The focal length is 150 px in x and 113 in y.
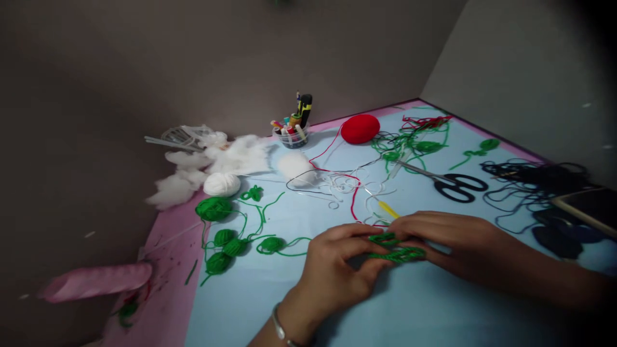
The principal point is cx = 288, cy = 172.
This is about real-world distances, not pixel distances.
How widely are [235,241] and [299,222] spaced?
120 mm

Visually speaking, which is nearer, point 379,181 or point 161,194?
point 379,181

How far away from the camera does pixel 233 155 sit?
15.71 inches

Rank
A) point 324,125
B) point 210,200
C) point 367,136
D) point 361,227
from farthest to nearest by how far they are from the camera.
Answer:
1. point 324,125
2. point 367,136
3. point 210,200
4. point 361,227

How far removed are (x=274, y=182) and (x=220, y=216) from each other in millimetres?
147

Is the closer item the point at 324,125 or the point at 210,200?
the point at 210,200

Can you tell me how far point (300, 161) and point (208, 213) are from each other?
22.8 cm

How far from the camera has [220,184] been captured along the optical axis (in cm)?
32.4

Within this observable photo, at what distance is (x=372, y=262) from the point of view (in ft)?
0.548

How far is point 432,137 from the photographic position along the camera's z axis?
338 millimetres

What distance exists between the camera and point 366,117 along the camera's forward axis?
13.25 inches

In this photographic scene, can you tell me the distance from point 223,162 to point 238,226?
0.212 meters

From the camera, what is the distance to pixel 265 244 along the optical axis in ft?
0.826

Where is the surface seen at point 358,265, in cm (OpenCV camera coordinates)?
(7.8, 13.8, 17.0)

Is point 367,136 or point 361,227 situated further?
point 367,136

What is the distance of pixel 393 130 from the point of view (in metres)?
0.379

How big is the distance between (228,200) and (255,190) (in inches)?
3.12

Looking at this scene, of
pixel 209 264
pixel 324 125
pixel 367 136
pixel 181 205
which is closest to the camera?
pixel 209 264

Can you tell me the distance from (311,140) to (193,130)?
32.2cm

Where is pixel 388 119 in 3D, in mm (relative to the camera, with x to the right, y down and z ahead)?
(268, -192, 407)

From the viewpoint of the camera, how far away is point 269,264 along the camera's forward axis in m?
0.255

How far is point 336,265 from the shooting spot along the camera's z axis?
0.150 meters

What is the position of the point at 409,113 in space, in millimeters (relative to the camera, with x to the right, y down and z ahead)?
(316, -208, 398)
